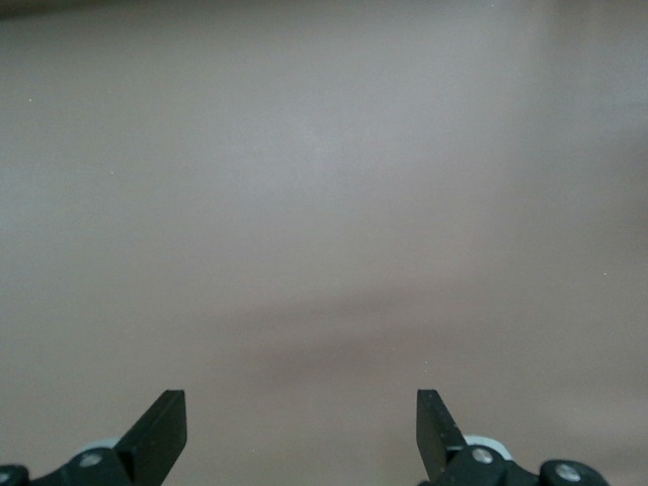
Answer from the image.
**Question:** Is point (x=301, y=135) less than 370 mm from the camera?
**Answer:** No

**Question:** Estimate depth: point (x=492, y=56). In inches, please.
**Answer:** 24.2 in

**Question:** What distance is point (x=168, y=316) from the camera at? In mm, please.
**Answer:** 662 mm

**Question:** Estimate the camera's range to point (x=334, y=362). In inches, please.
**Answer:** 26.6 in

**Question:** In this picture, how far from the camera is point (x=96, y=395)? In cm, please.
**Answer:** 67.9 cm

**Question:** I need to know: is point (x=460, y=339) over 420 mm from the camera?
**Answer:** Yes

